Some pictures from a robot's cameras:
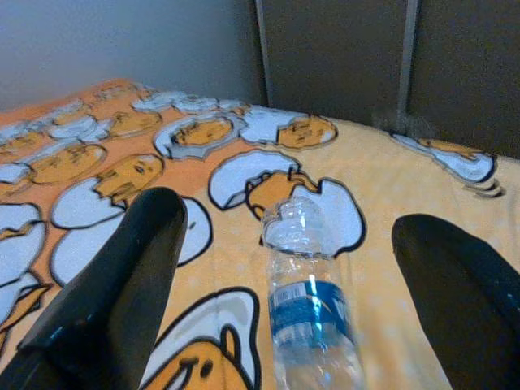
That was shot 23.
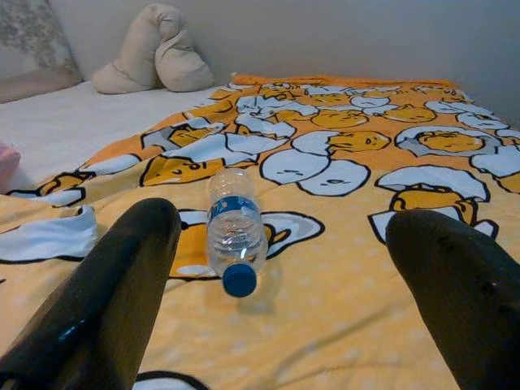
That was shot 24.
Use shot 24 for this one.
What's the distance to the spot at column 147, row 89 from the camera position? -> Roughly 1.290 m.
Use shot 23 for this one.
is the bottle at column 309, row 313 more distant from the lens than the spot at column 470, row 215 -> Nope.
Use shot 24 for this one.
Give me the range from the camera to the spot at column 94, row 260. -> Roughly 0.065 m.
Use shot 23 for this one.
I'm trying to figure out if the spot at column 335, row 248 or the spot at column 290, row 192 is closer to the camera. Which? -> The spot at column 335, row 248.
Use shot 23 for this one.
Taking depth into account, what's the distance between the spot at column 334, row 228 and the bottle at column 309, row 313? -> Roughly 0.137 m.
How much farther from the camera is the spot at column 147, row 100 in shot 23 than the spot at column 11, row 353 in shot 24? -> 0.803 m.
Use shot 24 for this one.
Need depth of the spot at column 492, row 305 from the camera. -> Roughly 0.062 m.
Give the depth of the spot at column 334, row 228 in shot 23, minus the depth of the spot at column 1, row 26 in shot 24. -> -0.897 m.
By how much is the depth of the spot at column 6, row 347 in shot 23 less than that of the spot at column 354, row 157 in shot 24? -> 0.279 m.
